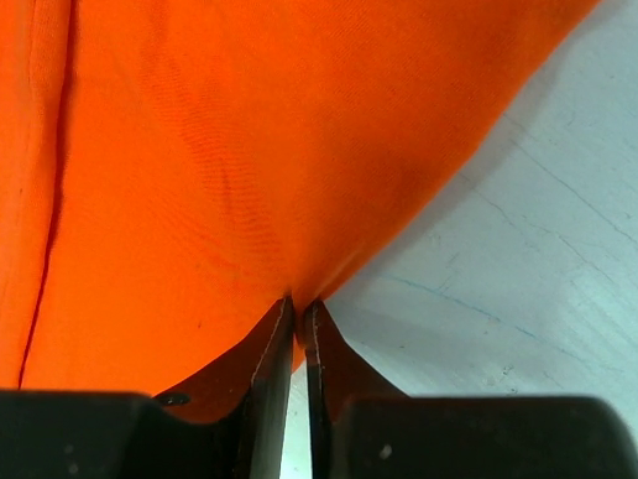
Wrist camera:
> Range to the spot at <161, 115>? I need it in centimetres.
About 14.5 cm.
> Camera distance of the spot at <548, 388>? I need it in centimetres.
About 12.3 cm.
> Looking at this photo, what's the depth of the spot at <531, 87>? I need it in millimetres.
About 98 mm.
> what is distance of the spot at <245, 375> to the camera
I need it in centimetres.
About 8.7 cm.
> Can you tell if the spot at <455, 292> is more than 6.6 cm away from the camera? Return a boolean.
True
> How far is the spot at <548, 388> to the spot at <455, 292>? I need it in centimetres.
About 3.5 cm.
